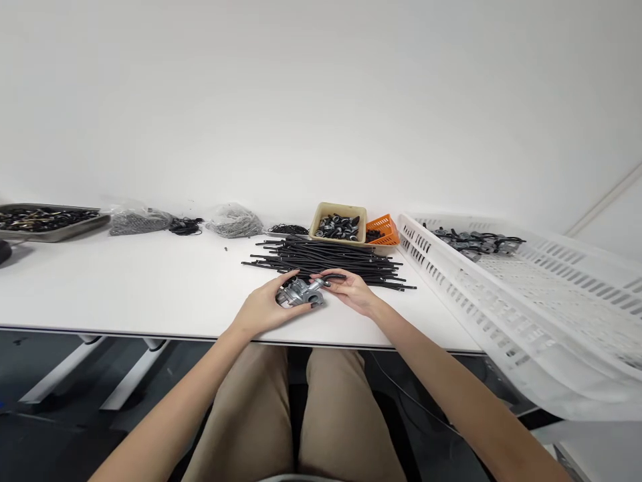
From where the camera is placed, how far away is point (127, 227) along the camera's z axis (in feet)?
1.942

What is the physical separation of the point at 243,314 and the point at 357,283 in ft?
0.671

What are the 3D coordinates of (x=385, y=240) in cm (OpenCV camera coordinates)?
(17.3, -0.2, 56.8)

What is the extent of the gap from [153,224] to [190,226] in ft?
0.319

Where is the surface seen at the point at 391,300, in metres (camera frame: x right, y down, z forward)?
(0.152, 0.166, 0.456)

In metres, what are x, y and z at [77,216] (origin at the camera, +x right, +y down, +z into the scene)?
(-0.725, -0.097, 0.615)

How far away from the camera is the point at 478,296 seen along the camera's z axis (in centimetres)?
37.4

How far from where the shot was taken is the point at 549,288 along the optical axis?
1.833 feet

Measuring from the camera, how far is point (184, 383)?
25.0cm

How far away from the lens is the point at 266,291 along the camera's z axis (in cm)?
34.3

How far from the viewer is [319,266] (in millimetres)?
497

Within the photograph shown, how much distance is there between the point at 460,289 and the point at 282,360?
468 mm

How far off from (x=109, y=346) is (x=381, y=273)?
1.249 metres

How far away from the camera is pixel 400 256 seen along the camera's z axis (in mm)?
626

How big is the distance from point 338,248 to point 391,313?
0.251 meters

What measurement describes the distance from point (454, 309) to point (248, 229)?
581mm

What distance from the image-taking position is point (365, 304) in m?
0.370

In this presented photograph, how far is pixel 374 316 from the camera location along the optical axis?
36.4 centimetres
